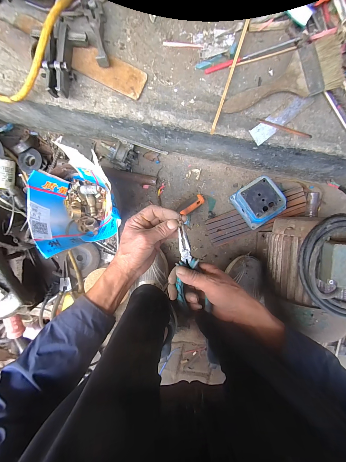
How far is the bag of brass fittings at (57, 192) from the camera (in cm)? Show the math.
Endpoints: (59, 136), (94, 242)
Real size ≈ 25.0 cm
Size in pixels = √((94 − 59)² + (242 − 136)²) = 112 px
Focal length ≈ 200 px
Distance from the camera = focal length × real size ÷ size in pixels = 200 × 25.0 ÷ 112 = 44.6 cm
